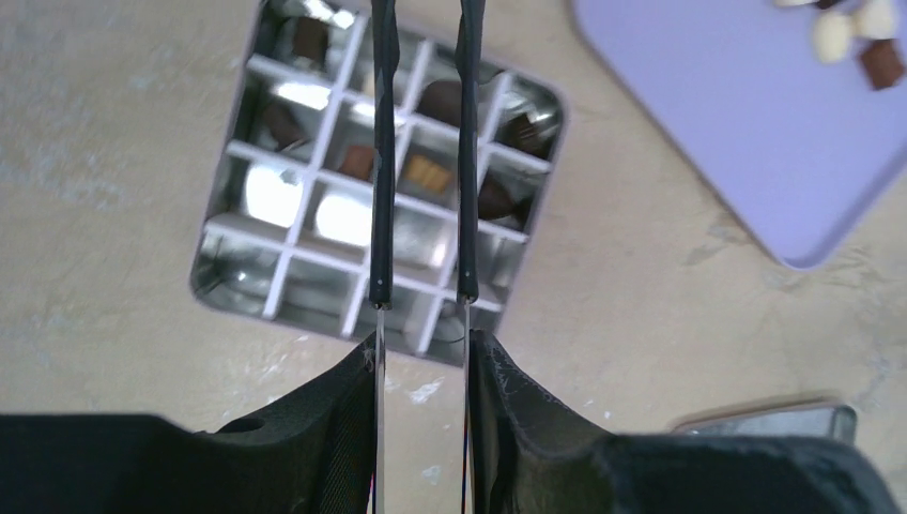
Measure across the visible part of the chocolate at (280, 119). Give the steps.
Actual size ≈ 2.6 cm
Opposite edges: (272, 103), (294, 146)
Apparent size = √((294 − 272)² + (146 − 103)²) = 48 px
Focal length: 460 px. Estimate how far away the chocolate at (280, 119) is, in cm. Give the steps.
Distance = focal length × actual size / apparent size = 460 × 2.6 / 48 = 24.9 cm
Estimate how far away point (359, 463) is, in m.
0.090
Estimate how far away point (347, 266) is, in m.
0.265
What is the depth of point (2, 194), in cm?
27.1
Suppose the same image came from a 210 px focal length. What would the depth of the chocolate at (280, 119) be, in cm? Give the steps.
Distance = focal length × actual size / apparent size = 210 × 2.6 / 48 = 11.4 cm
